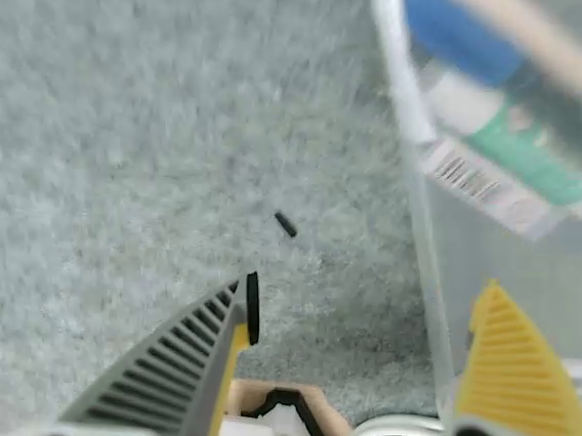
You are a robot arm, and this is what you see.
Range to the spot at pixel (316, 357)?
23.1cm
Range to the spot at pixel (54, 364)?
23.2cm
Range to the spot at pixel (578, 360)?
23.2cm
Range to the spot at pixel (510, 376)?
9.3cm
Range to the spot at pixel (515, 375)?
9.3cm
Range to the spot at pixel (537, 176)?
17.9cm
